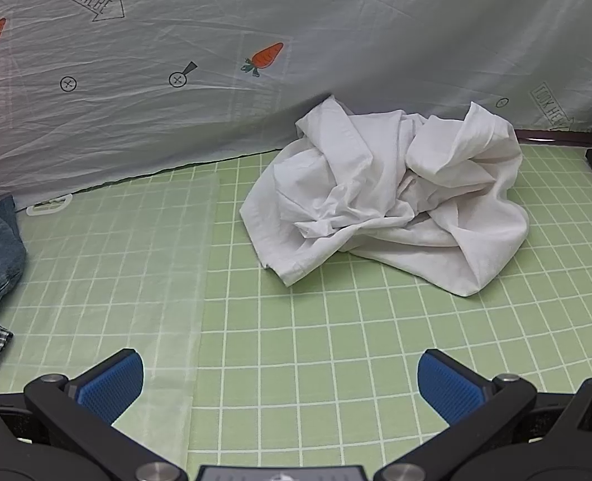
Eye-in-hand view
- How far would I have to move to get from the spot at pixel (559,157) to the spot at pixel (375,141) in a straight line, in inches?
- Somewhere around 16.9 inches.
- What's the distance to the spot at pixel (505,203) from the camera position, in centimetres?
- About 51.6 centimetres.
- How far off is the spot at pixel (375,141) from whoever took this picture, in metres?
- It's 0.569 metres away.
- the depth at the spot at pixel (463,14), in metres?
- Roughly 0.561 metres from the viewpoint.
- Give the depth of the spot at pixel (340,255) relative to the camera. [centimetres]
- It's 53.3 centimetres away.
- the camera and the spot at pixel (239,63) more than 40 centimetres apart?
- yes
